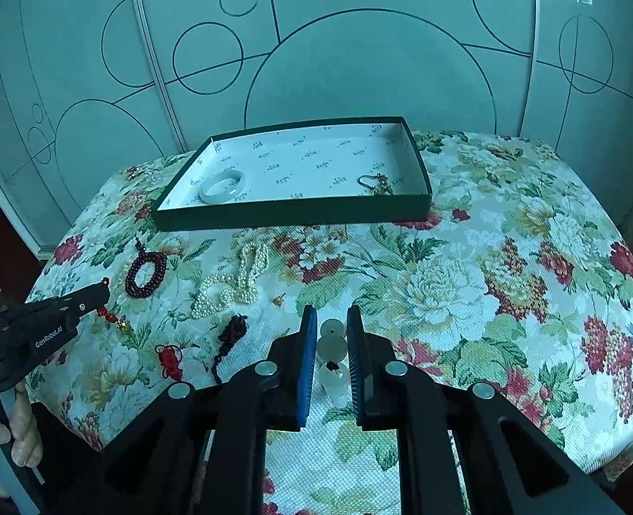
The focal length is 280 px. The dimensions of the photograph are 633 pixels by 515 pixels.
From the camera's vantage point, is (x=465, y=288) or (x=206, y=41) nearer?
(x=465, y=288)

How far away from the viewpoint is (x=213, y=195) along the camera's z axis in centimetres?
35.2

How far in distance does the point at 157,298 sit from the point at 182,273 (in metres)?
0.041

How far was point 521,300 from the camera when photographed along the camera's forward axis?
200 millimetres

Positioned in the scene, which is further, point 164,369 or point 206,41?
point 206,41

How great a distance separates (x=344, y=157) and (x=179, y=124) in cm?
38.7

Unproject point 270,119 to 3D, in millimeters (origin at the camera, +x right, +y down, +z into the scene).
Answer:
(-92, -264, 493)

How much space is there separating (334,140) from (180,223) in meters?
0.269

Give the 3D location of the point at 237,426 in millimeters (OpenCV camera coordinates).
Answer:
(-20, 41, 58)

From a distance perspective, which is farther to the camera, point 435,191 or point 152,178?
point 152,178

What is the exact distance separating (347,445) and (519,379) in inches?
5.34

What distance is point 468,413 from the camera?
0.199 ft

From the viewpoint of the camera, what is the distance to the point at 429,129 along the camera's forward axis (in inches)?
18.32

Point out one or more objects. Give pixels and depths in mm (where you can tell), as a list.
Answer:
- green tray (286, 217): 297 mm
- white bangle (223, 185)

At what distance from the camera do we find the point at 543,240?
23.7 centimetres

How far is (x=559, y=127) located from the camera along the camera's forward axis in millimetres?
403

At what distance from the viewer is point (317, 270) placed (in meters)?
0.260

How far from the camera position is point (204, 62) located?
0.403 metres
